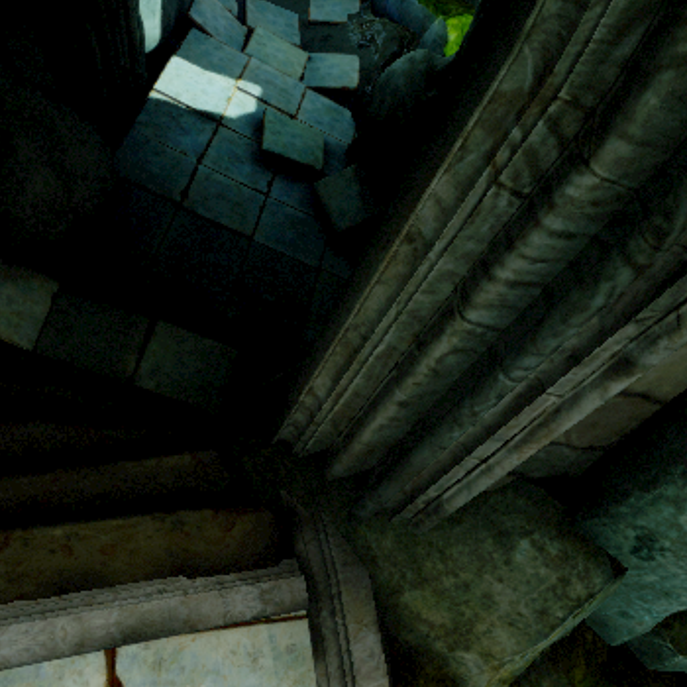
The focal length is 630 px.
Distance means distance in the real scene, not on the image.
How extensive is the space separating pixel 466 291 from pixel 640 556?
1876mm

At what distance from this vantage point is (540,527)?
12.0 ft

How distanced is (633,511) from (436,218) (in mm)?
1829

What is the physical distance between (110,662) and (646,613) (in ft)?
11.3

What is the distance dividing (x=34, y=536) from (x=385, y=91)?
627cm

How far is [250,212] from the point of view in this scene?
763cm

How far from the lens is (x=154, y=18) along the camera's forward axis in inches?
329

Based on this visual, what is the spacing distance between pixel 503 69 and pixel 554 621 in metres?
3.13

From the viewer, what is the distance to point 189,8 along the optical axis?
30.2 ft

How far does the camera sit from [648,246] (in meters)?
2.25

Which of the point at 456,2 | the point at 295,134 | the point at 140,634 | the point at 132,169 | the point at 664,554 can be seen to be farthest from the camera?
the point at 456,2

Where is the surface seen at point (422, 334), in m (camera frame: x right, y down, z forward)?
(0.44, -0.02, 3.38)

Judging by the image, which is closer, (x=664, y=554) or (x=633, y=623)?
(x=664, y=554)

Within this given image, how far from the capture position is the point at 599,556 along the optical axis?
3523 millimetres

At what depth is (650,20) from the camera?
7.15ft

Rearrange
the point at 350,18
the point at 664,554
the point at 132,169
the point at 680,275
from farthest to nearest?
the point at 350,18
the point at 132,169
the point at 664,554
the point at 680,275

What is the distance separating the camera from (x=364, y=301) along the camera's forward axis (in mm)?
3474

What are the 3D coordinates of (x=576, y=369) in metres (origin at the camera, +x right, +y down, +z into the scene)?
(1.05, 0.13, 2.76)

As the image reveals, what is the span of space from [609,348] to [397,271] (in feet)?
3.70

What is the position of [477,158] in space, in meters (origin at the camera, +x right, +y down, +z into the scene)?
(0.57, -0.74, 2.74)

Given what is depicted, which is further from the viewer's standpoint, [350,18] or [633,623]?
[350,18]

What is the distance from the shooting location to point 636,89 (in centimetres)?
219
